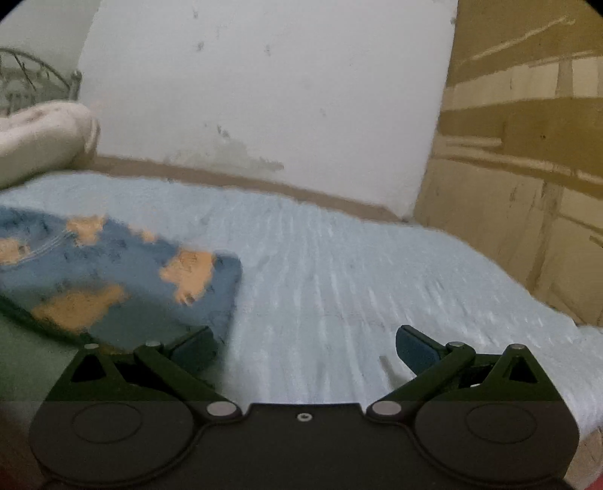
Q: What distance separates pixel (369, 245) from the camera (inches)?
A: Pixel (369, 245) sits about 18.1 in away.
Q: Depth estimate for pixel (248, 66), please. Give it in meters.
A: The depth is 1.173 m.
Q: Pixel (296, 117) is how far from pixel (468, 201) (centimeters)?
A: Close to 89.8 cm.
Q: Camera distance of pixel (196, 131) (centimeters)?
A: Estimated at 129.6 cm.
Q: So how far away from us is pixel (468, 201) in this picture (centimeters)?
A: That's 91.0 cm.
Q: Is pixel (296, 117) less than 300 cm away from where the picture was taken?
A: yes
